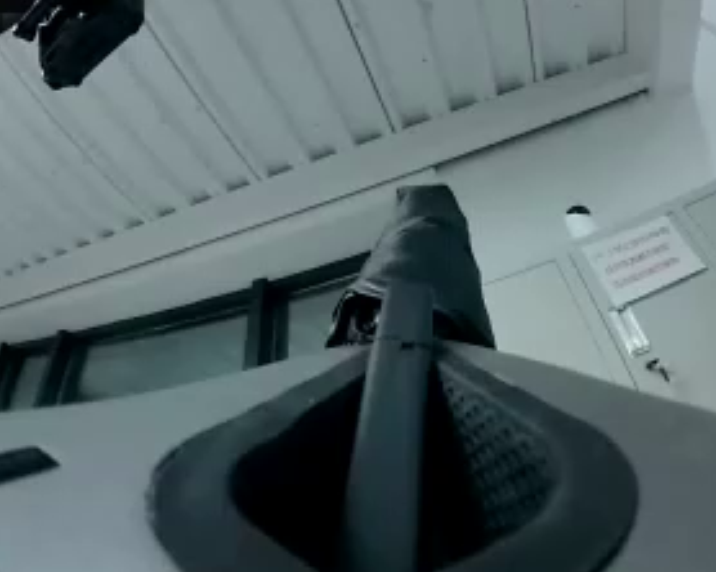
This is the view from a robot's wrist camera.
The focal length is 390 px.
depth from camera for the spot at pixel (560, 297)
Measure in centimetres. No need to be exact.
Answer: 73 centimetres.
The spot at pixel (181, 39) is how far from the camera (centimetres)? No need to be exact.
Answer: 126 centimetres.
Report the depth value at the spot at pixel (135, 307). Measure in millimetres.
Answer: 2249 millimetres.
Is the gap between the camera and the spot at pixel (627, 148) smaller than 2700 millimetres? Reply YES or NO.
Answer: YES.
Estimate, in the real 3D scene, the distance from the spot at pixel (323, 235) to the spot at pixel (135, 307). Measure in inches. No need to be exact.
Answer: 51 inches.
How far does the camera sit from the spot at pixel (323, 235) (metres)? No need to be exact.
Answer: 1.80 metres.
